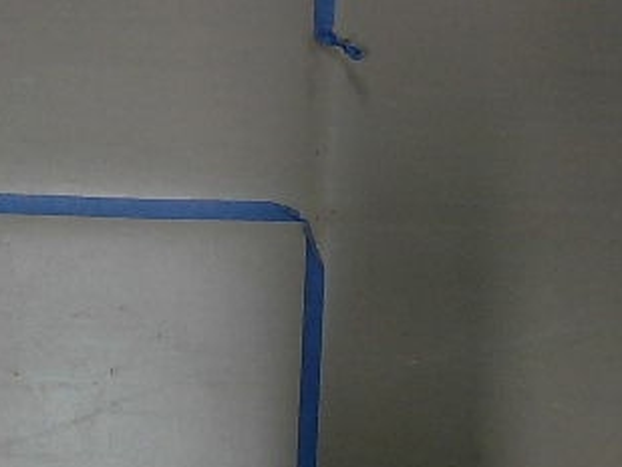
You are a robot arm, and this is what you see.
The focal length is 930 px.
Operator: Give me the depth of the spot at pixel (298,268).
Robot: 47.3 cm
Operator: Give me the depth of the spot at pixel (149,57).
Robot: 46.4 cm
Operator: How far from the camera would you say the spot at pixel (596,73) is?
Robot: 47.7 cm
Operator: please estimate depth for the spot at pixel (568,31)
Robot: 47.5 cm
